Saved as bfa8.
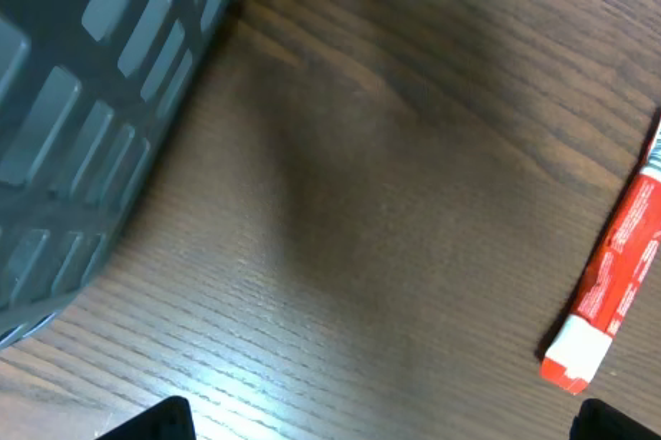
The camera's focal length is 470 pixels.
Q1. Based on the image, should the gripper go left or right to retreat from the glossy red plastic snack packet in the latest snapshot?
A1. left

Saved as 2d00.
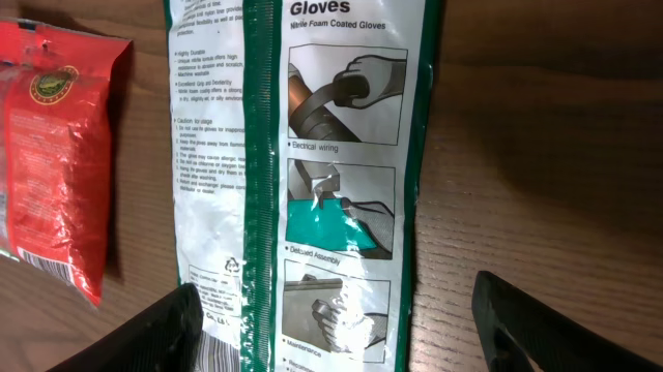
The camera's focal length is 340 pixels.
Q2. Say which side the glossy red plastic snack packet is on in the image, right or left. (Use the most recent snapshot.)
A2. left

